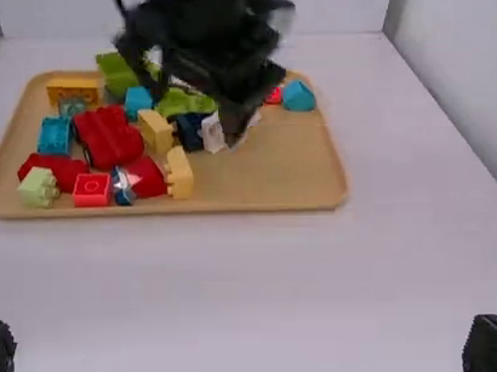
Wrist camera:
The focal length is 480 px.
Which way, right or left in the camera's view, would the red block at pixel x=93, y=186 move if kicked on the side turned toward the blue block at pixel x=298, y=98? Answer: left
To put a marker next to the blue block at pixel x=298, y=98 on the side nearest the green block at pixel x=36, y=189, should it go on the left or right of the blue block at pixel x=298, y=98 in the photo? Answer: left
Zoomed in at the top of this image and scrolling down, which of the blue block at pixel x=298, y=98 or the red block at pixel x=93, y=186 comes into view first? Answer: the blue block
